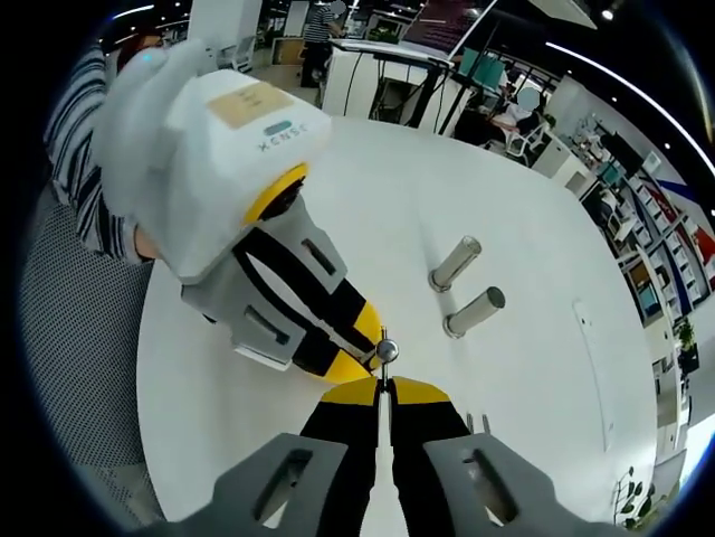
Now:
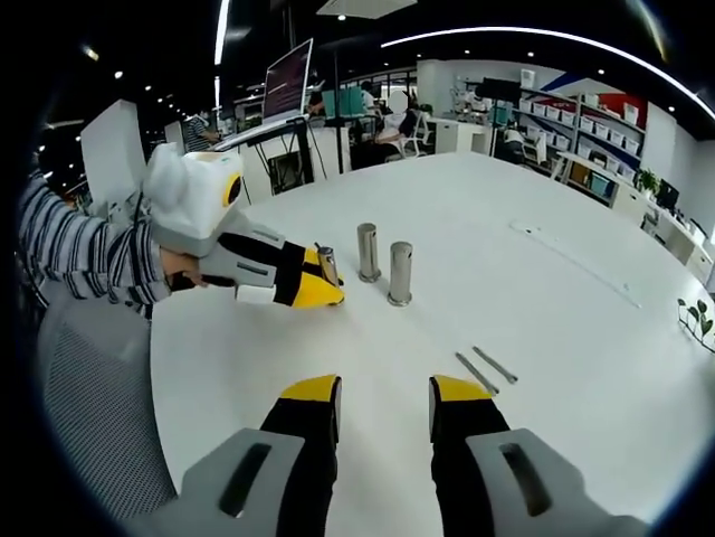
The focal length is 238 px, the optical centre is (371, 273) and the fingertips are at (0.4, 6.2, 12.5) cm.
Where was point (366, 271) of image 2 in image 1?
[441, 278]
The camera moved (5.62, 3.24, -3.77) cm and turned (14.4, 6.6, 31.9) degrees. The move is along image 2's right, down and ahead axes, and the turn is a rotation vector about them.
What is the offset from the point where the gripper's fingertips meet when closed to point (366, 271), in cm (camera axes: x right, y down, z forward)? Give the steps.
In image 1: (441, 278)
Lens distortion: small
Without the rotation = (441, 278) rotated by (-14.4, -6.6, -31.9) degrees = (423, 305)
Shift in x = 423 − 366 = 57 px
Pixels from centre = 423 − 371 = 52 px
Depth = (focal length × move right − pixels from centre × move ahead) ÷ shift = (238 × 5.62 − 52 × (-3.77)) ÷ 57 = (1337.56 − (-196.04)) ÷ 57 = 1533.6 ÷ 57 = 26.9 cm
Right of the camera = (x − centre x) × depth ÷ focal length = (366 − 371) × 26.9 ÷ 238 = -0.6 cm
Down from the camera = (y − centre y) × depth ÷ focal length = (271 − 273) × 26.9 ÷ 238 = -0.2 cm
From the fingertips = (right, down, depth) − fingertips = (-0.6, -0.2, 26.9) − (0.4, 6.2, 12.5) = (-1.0, -6.4, 14.4) cm
Between the fingers? no
